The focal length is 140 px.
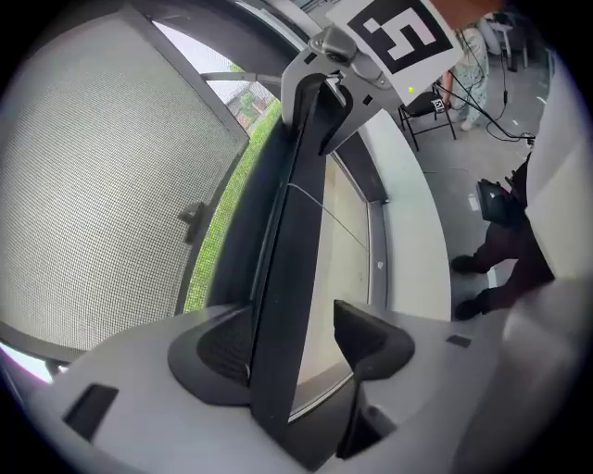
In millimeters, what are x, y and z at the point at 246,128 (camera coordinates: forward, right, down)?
(446, -191, -417)

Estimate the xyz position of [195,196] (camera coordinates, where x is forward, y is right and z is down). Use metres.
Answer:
(0.342, -0.283, -0.111)

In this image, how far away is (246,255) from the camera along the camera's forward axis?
0.094 meters

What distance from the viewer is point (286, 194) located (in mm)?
117

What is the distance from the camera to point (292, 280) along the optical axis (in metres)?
0.113

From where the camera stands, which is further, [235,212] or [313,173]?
[313,173]

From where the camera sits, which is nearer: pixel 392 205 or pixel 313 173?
pixel 313 173

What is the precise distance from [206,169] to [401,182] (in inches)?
38.85

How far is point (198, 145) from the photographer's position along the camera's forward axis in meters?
0.335

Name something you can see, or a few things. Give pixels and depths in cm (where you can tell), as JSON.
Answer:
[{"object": "mesh screen", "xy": [101, 186]}, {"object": "bar", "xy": [287, 277], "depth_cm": 11.0}]

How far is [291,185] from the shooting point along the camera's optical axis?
0.396ft

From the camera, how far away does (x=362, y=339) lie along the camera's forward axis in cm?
4.9

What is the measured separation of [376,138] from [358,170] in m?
0.729

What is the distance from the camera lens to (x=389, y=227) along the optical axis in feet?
2.219

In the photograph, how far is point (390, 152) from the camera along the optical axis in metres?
0.816

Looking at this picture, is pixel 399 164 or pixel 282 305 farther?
pixel 399 164

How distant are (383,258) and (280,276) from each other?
2.214ft

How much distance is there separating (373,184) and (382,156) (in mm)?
434
